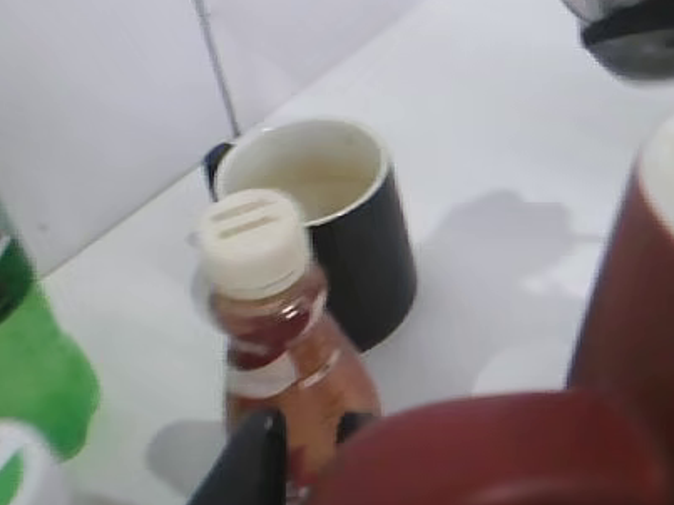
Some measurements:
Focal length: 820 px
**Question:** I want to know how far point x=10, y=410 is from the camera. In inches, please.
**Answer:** around 13.6 inches

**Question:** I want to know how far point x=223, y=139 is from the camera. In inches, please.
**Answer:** around 21.4 inches

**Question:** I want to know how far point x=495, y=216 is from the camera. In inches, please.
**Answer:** around 17.9 inches

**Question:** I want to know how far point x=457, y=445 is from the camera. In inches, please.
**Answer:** around 3.0 inches

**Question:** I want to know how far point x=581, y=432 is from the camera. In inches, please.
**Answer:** around 3.0 inches

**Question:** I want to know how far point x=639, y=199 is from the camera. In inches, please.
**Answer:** around 3.3 inches

